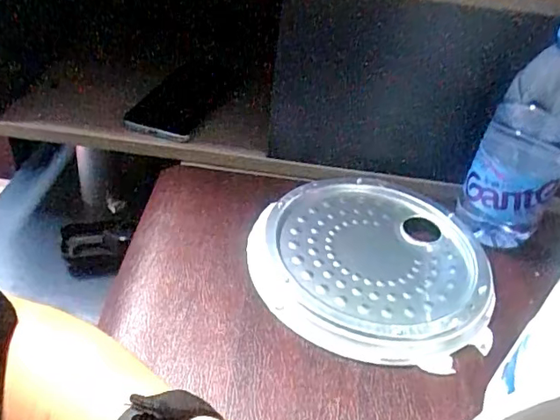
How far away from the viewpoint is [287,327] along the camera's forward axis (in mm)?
405

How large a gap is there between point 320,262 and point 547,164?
0.663 feet

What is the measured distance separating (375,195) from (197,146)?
18.7 centimetres

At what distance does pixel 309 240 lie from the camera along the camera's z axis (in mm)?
465

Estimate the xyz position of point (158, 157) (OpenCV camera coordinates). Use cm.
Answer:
(-12.7, -5.5, 56.3)

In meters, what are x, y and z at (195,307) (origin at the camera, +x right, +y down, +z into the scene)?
(-0.064, 0.075, 0.411)

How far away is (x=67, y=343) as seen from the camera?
0.293 m

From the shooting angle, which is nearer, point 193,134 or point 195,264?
point 195,264

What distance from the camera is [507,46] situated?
549mm

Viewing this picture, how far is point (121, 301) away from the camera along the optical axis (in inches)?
15.98

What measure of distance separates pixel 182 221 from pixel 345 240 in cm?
14.7

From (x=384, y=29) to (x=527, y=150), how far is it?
6.60 inches

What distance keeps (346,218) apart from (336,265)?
0.065m

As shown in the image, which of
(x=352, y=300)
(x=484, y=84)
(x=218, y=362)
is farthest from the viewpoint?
(x=484, y=84)

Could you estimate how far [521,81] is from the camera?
44.0 cm

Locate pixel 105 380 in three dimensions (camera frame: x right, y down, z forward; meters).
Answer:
(-0.088, 0.087, 0.271)

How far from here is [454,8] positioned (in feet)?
1.614

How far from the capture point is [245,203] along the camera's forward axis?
1.701ft

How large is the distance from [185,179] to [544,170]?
1.063 ft

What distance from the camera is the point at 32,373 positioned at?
273 mm

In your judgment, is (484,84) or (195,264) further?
(484,84)

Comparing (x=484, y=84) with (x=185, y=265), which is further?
(x=484, y=84)

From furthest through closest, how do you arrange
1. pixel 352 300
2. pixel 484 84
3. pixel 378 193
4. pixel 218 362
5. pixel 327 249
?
pixel 484 84 > pixel 378 193 > pixel 327 249 > pixel 352 300 > pixel 218 362
